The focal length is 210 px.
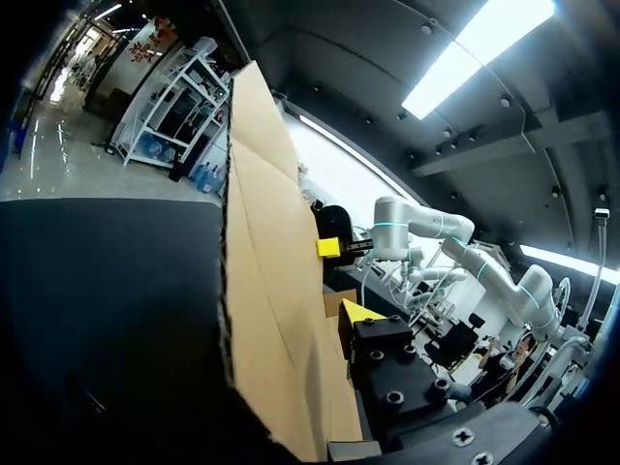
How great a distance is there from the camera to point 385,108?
3.33 metres

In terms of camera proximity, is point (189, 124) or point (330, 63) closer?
point (189, 124)

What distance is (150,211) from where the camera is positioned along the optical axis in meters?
0.35

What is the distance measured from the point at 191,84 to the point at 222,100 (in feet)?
2.85

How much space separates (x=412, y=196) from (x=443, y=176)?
3.126 ft

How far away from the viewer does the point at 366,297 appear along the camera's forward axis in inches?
48.97

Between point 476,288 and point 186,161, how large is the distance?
27.293ft

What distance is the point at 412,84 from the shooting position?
2247 millimetres

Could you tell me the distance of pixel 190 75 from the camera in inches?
71.65

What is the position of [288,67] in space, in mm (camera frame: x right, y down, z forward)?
(-554, -3750, 3710)

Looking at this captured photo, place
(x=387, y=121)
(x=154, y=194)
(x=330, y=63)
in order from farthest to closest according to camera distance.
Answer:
(x=387, y=121) > (x=330, y=63) > (x=154, y=194)

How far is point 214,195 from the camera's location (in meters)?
3.66

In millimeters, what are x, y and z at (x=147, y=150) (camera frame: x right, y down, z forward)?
(-2341, -1091, 2070)

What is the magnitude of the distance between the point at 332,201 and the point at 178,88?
13.314 ft

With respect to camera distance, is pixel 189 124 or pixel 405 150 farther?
pixel 405 150

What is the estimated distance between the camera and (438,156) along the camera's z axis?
10.315 feet

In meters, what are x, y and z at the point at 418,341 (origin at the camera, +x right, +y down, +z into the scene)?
(2.357, 2.544, 3.585)

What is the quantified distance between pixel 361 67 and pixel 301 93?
2178 millimetres

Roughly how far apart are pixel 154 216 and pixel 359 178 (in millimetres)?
4984

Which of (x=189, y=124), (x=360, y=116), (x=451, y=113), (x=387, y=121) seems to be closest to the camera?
(x=451, y=113)

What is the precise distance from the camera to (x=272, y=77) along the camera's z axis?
3747 millimetres

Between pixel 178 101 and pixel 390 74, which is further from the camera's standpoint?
pixel 390 74

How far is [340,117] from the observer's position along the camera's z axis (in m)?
4.34
